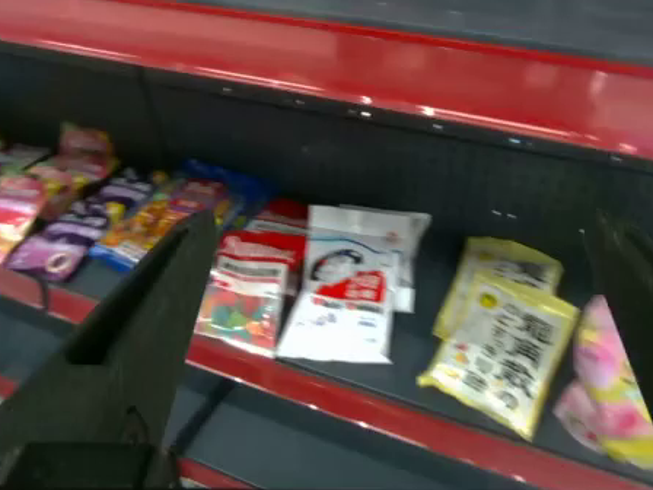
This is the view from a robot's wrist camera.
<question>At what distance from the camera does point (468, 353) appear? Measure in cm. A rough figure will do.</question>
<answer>Roughly 56 centimetres from the viewpoint.</answer>
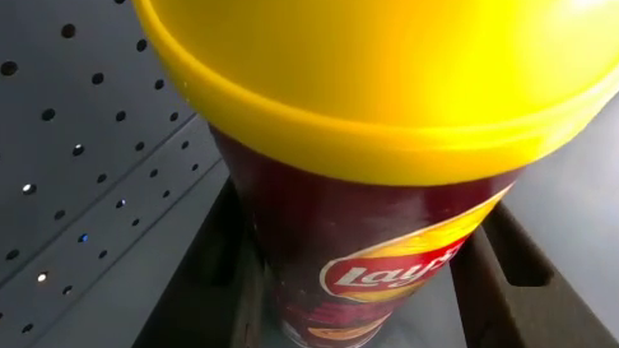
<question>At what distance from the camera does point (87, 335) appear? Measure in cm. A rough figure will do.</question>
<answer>Roughly 23 centimetres from the viewpoint.</answer>
